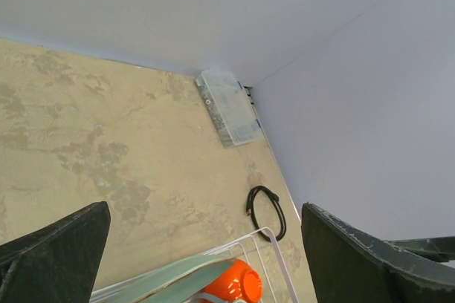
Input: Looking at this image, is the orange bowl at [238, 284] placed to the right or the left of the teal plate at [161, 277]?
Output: right
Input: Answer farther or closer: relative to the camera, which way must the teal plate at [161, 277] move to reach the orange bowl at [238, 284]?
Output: farther
